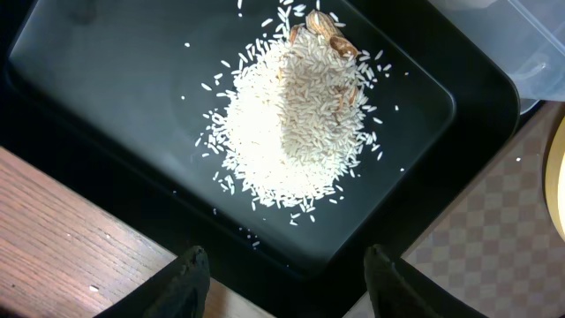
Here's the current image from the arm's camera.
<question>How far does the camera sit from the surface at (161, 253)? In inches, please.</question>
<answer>about 8.3 inches</answer>
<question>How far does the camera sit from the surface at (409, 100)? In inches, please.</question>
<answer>about 7.3 inches</answer>
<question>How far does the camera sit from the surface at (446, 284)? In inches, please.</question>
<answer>about 8.6 inches</answer>
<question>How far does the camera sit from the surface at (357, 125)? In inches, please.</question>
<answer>about 7.4 inches</answer>
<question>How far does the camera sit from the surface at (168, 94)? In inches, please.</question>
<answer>about 7.2 inches</answer>
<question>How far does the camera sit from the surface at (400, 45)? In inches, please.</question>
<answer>about 6.9 inches</answer>
